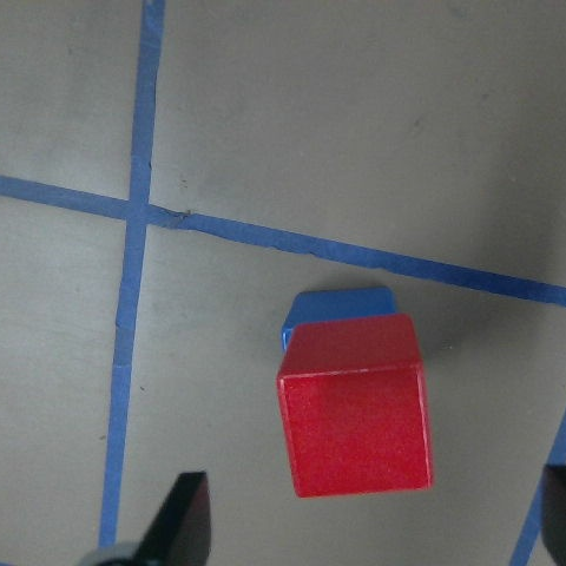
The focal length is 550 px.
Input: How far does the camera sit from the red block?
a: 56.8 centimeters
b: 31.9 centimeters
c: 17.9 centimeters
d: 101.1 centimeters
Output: c
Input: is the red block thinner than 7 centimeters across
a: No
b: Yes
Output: b
